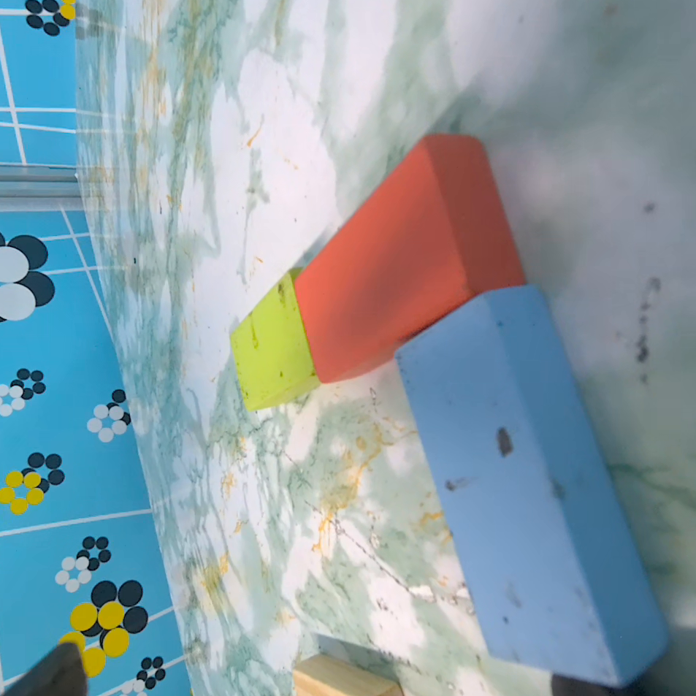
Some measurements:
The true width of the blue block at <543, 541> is 1.2 inches.
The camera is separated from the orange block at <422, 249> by 3.7 inches.
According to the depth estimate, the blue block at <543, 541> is 3.2 inches from the camera.
